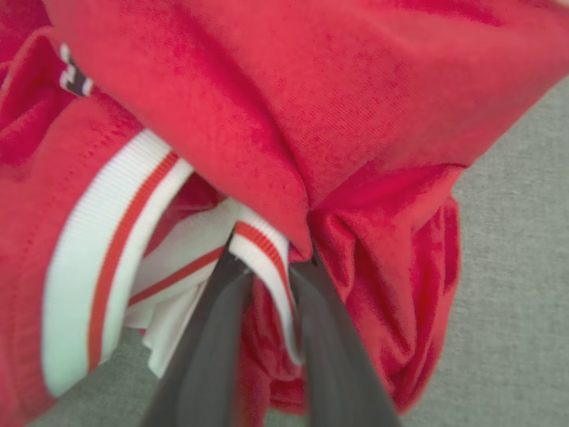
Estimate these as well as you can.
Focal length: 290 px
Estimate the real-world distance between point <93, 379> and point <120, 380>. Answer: around 1.0 cm
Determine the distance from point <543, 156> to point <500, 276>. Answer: around 5.5 cm
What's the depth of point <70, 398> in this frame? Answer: around 9.8 cm
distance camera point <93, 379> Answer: around 10.0 cm
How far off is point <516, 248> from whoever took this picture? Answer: around 11.5 cm
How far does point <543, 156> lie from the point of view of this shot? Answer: around 12.4 cm
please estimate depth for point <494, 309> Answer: around 11.0 cm
